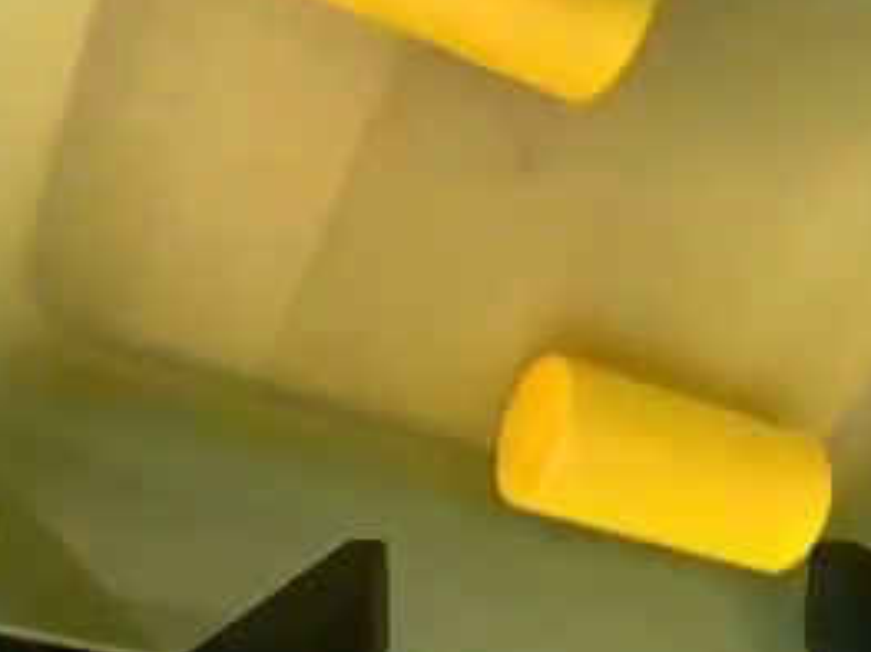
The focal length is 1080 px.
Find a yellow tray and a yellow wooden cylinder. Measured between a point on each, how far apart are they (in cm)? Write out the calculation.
Yellow tray: at (266, 230), depth ≈ 19.3 cm
Yellow wooden cylinder: at (634, 461), depth ≈ 20.2 cm
Gap in the image plane ≈ 8.0 cm
Depth gap = 20.2 - 19.3 = 0.9 cm
Distance = √(gap in the image plane² + depth gap²) = √(8.0² + 0.9²) = 8.1 cm
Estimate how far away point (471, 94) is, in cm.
18.3
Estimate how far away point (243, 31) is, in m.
0.172
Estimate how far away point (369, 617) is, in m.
0.088
